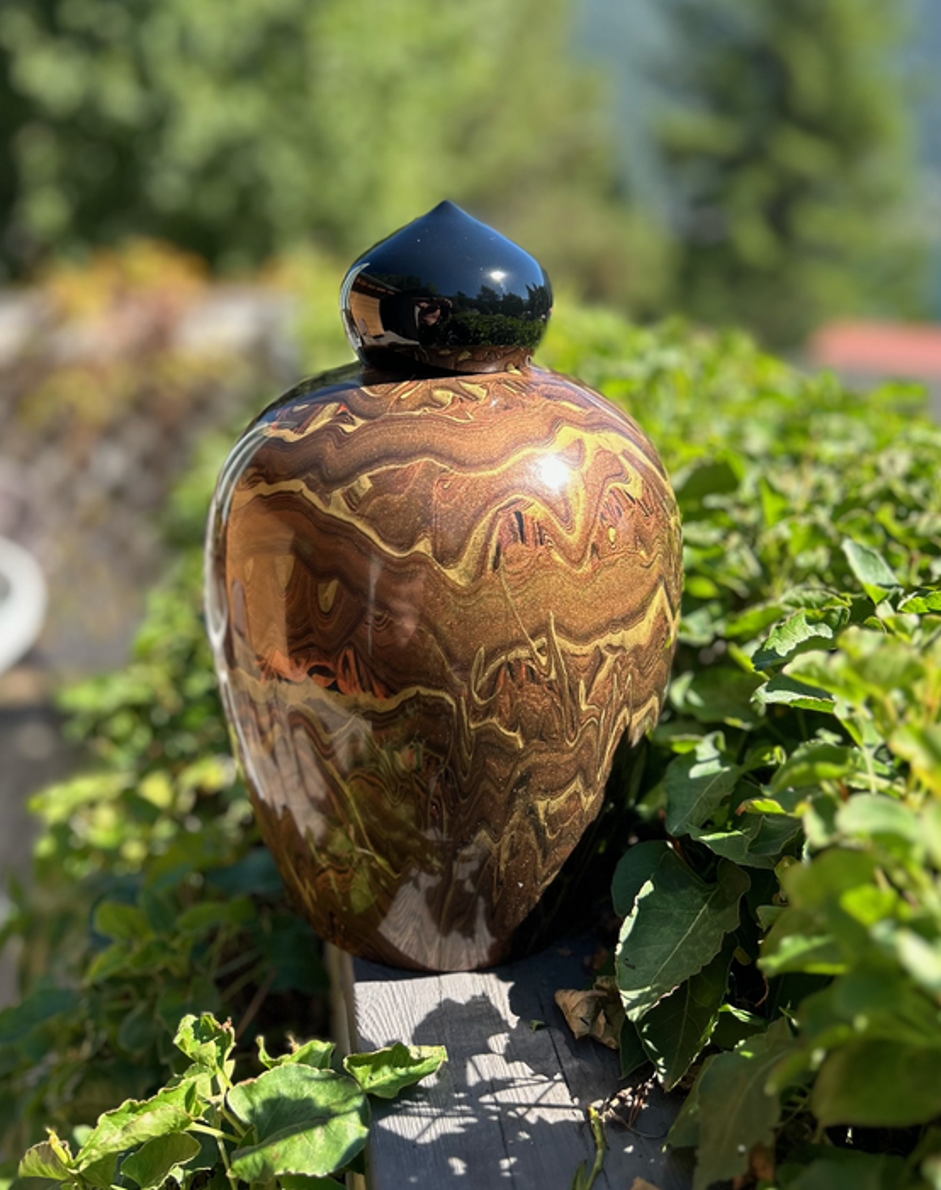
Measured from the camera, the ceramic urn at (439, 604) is 23.5 in away.
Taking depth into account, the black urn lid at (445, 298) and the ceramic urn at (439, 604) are 4.6 in apart.
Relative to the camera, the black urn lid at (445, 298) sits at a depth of 24.7 in.
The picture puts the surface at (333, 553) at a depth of 23.7 in.
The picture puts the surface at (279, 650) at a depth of 24.5 in.
